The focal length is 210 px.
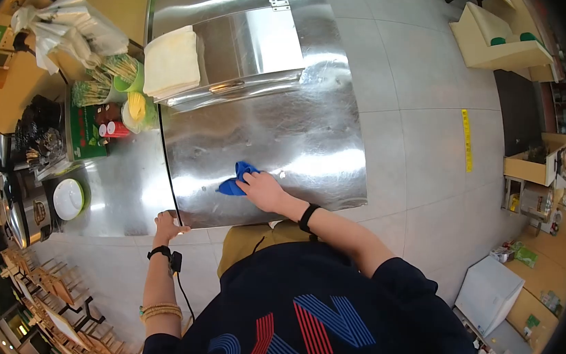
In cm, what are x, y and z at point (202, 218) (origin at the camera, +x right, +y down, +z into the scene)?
(-27.3, 14.4, 67.3)

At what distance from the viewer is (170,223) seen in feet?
1.937

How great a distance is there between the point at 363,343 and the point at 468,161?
2212 millimetres

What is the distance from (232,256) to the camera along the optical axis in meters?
0.574

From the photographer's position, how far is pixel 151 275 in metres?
0.378

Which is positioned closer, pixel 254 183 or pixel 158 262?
pixel 158 262

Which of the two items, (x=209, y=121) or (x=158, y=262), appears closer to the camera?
(x=158, y=262)

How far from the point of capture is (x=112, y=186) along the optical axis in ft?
5.618

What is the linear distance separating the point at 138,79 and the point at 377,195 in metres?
1.499

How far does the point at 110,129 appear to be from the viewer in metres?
0.522

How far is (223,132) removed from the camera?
62.1cm

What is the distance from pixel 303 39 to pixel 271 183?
472mm

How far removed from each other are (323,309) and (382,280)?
0.118 m

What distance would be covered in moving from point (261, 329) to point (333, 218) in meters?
0.306

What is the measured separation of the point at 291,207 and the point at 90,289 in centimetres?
314.9

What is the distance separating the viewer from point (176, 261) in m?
0.502

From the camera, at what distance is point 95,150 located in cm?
55.4

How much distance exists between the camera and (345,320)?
21.1 cm

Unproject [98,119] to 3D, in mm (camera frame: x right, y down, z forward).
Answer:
(-646, -206, 503)

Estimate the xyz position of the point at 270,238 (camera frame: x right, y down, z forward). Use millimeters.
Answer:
(-36, 174, 582)
